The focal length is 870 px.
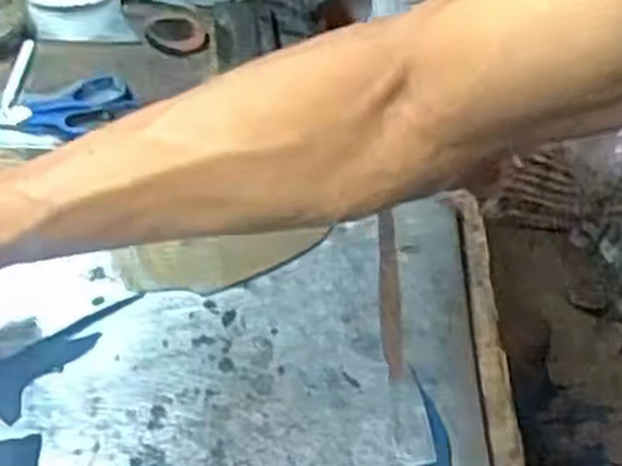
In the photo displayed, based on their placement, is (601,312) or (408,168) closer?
(408,168)

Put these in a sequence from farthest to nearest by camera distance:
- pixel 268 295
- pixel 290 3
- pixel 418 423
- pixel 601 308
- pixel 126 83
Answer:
pixel 601 308
pixel 290 3
pixel 126 83
pixel 268 295
pixel 418 423

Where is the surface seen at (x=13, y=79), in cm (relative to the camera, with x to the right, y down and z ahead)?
(-24.4, -12.6, 70.9)

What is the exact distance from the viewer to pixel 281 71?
1.242ft

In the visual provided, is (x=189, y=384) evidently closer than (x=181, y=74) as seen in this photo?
Yes

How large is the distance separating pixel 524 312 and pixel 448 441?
51.77 inches

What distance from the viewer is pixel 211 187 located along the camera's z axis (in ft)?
1.276

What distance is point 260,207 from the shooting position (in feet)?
1.280

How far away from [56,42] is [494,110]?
539 mm

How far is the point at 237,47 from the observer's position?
2.506ft

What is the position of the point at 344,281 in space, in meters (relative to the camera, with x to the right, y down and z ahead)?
(0.021, 0.031, 0.549)

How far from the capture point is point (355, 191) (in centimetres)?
37.9

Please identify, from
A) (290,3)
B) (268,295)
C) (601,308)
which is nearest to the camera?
(268,295)

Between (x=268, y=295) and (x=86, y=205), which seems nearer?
(x=86, y=205)

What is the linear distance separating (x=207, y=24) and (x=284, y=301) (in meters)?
0.337

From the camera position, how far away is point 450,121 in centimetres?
33.9

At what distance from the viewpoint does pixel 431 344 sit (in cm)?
52.0

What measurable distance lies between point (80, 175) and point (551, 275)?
149.9 centimetres

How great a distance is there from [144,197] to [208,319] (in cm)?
15.1

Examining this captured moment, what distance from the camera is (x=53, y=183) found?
1.328 feet

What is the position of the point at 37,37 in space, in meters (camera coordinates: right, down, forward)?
(-0.239, -0.171, 0.757)

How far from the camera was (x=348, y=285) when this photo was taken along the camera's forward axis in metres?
0.549

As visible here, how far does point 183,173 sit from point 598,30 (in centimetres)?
18.7
